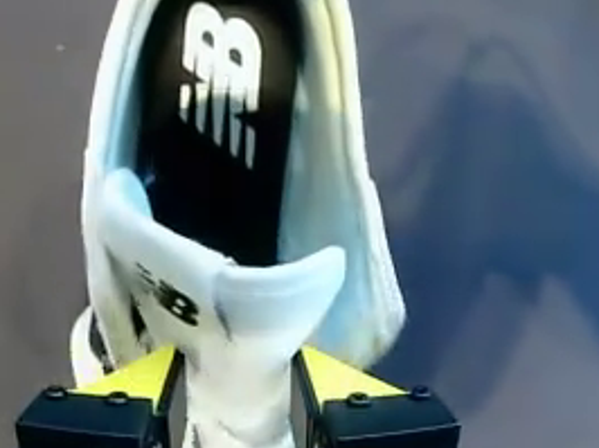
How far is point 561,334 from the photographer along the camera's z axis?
26.8 cm

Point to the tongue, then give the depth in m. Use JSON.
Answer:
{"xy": [224, 300], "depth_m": 0.093}

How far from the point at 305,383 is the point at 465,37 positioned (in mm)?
206

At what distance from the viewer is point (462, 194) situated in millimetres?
238

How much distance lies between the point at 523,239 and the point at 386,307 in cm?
17.4

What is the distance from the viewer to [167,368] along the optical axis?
10.6 cm

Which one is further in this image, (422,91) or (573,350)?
(573,350)

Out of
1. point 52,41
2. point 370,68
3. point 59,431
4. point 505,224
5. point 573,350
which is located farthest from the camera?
point 573,350

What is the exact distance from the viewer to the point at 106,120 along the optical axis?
10.6 cm

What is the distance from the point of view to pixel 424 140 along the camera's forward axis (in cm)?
23.0

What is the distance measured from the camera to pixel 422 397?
0.301ft

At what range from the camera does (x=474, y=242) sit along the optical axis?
243 mm

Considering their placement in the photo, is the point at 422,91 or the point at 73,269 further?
the point at 422,91

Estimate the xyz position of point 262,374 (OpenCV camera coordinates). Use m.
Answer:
(-0.008, 0.037, 0.112)

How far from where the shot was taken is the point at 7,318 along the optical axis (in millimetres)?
191

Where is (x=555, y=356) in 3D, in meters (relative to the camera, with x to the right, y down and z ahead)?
(0.167, 0.089, 0.268)

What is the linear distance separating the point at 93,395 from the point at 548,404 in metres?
0.29

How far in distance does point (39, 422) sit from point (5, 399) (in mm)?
162
